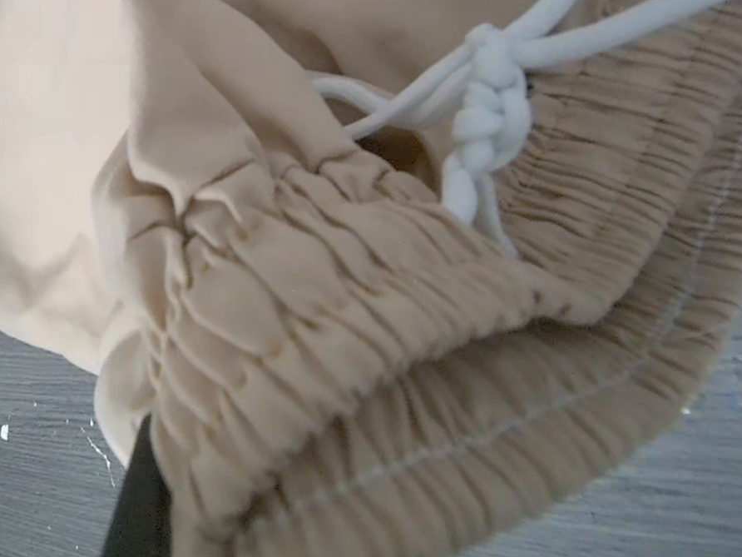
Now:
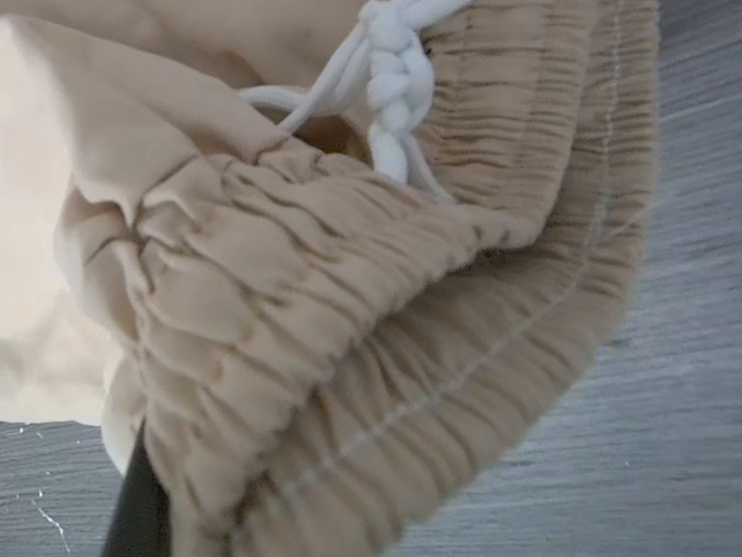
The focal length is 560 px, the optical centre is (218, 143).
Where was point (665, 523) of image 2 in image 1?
out of view
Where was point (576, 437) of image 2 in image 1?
out of view
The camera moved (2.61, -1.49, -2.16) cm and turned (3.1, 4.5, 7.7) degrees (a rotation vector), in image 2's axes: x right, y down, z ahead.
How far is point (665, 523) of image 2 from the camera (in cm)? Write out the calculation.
Same point in image 1: out of view, so can't triangulate
Depth by eye: about 16.8 cm
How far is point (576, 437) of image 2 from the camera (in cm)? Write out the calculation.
Same point in image 1: out of view, so can't triangulate
Depth by eye: about 17.5 cm
